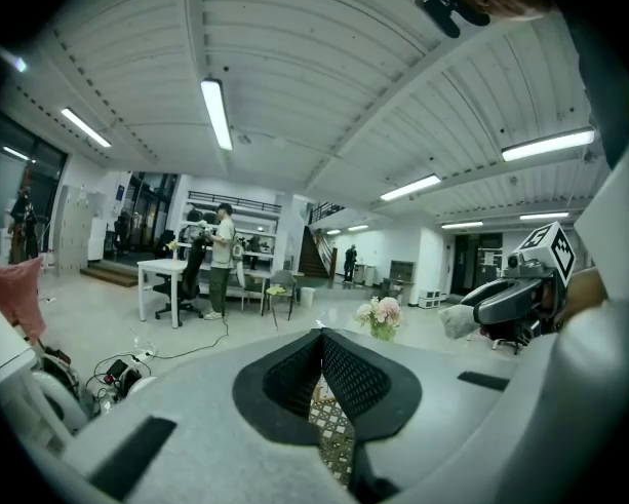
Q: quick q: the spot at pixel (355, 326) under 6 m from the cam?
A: yes
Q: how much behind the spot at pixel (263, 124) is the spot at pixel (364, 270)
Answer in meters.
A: 3.49 m
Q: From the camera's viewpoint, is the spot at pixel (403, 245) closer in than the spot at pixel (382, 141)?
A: no
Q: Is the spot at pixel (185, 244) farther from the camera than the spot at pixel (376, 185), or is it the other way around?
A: the spot at pixel (376, 185)
